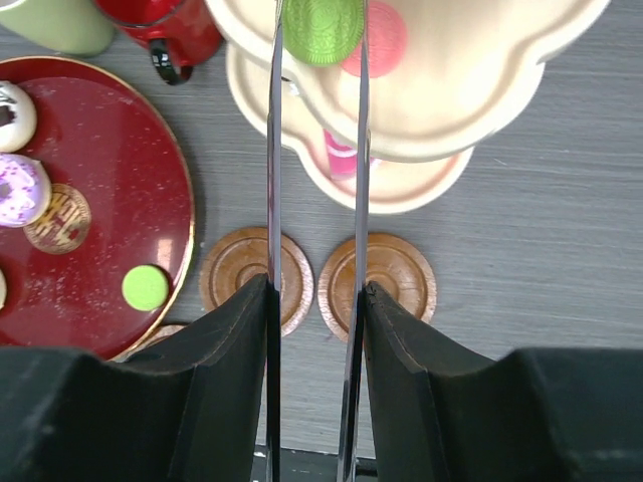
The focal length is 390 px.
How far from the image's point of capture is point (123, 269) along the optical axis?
0.382m

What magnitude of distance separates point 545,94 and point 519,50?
6.28 inches

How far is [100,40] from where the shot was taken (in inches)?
14.36

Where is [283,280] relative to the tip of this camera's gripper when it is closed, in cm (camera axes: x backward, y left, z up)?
(-21.6, 3.4, -1.9)

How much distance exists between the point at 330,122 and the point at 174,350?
0.171 metres

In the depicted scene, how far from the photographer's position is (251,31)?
0.223 m

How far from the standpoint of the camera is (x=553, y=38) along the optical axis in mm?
219

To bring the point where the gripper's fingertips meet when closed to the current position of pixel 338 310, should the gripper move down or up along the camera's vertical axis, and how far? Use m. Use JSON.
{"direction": "down", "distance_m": 0.047}

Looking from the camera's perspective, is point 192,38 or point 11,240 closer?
point 192,38

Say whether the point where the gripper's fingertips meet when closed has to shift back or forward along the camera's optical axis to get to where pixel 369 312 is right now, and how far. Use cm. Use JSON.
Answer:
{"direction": "back", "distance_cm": 3.2}

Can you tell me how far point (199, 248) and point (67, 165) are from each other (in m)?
0.155

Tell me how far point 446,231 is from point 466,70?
0.166 metres

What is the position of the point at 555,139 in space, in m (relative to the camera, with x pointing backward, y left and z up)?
(-0.354, -0.211, 0.092)

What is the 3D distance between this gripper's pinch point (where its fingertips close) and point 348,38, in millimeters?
116

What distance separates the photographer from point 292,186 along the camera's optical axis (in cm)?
37.3

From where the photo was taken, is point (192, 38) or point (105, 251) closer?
point (192, 38)

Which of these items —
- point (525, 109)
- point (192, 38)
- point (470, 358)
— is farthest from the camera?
point (525, 109)

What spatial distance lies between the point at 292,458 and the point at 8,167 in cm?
37.9

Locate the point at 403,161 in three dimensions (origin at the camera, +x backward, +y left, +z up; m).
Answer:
(-0.227, -0.046, 0.046)

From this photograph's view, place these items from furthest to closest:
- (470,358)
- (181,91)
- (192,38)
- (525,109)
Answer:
(181,91)
(525,109)
(192,38)
(470,358)

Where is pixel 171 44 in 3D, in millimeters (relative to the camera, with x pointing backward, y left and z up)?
(-311, 121, 156)

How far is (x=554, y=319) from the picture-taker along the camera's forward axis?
35.8 cm

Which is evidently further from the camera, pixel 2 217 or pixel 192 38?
pixel 2 217

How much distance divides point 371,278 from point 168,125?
24.5 centimetres

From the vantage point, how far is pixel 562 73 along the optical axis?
1.155 feet

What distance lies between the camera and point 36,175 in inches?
14.20

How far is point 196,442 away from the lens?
6.2 cm
